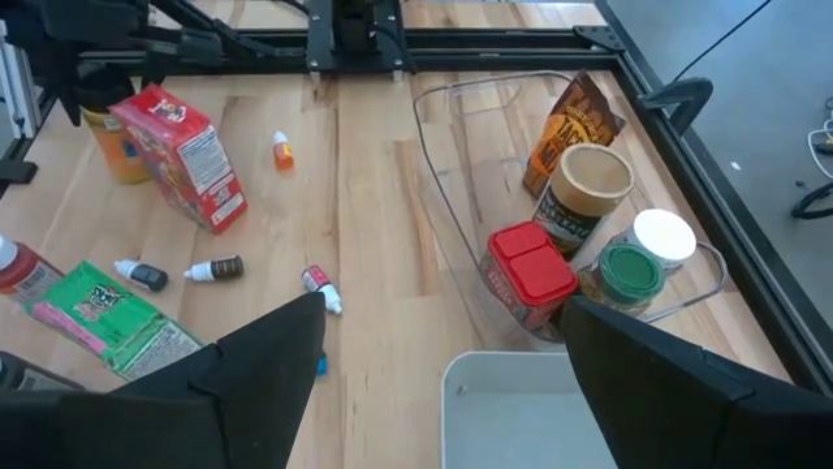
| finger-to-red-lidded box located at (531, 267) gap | 21.6 centimeters |
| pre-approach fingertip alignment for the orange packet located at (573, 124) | 13.9 centimeters to the right; 1.5 centimeters up |
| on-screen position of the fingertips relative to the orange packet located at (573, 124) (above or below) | below |
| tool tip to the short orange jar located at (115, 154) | 43.1 centimeters |
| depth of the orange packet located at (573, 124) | 39.6 centimeters |
